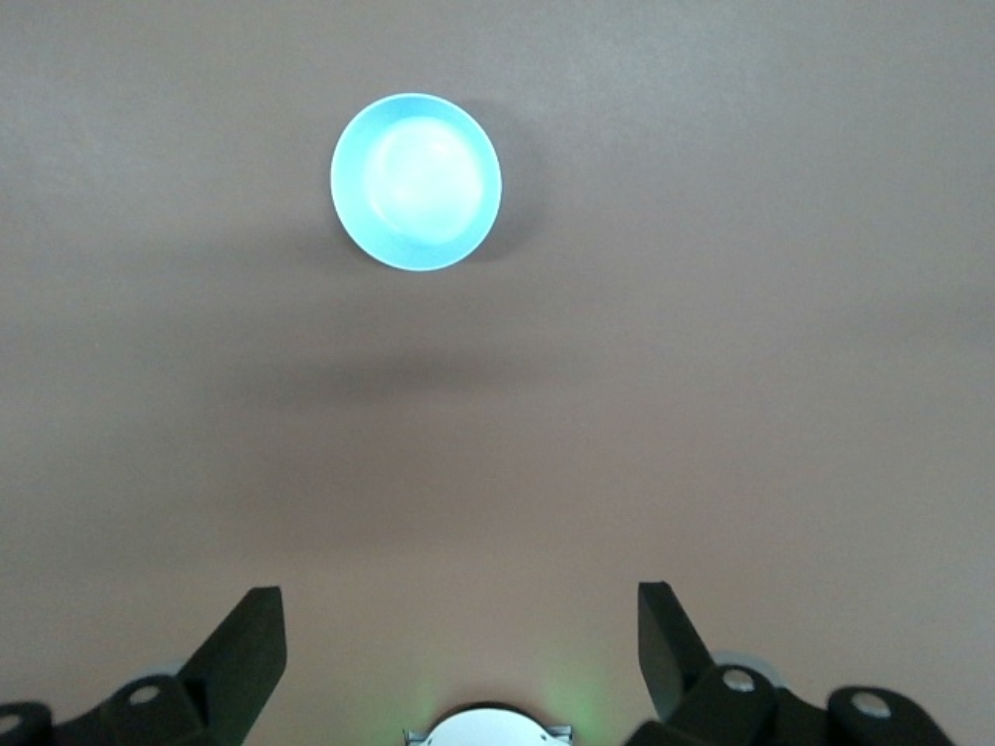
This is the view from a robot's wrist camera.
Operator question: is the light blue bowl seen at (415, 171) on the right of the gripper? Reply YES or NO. NO
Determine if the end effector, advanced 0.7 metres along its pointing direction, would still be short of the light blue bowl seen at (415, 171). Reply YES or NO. NO
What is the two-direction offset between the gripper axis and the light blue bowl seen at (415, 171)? 0.050 metres to the left and 0.177 metres up
